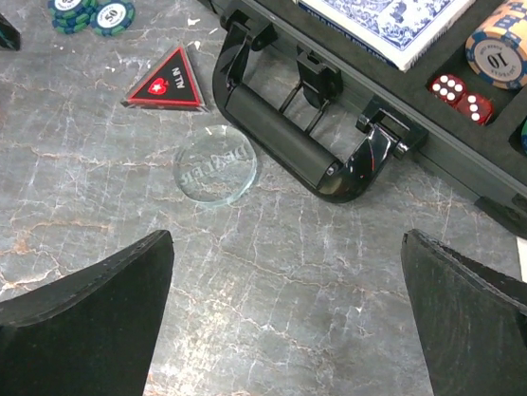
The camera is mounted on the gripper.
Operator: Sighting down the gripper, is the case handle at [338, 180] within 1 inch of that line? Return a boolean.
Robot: False
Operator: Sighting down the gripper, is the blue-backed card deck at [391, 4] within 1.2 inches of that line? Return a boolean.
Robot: False
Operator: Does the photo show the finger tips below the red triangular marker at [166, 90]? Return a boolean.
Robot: True
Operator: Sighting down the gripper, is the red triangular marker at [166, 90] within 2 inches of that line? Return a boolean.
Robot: False
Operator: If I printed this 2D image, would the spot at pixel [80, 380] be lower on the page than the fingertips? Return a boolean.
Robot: True
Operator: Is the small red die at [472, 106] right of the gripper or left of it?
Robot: right
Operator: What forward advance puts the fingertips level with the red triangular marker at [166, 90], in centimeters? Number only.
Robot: 17.0
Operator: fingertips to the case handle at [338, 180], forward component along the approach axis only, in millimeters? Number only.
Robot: 75
